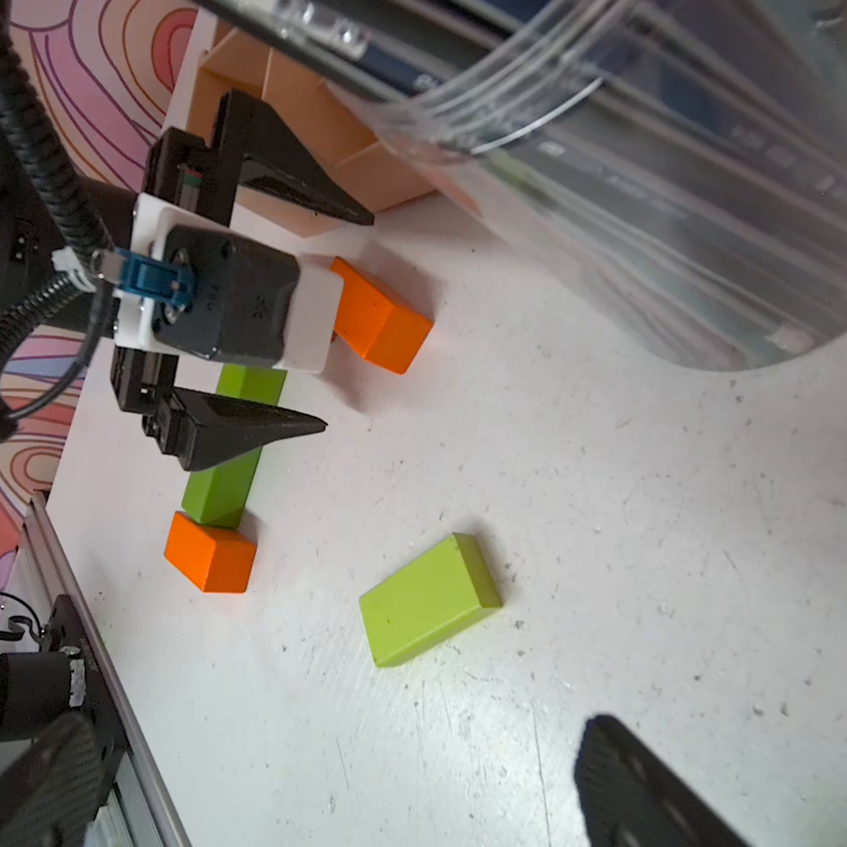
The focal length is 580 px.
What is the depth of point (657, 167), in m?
0.108
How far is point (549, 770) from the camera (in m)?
0.202
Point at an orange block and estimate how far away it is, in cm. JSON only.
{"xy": [383, 327], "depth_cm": 27.1}
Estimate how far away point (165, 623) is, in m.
0.423
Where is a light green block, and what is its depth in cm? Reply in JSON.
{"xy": [435, 596], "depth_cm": 23.4}
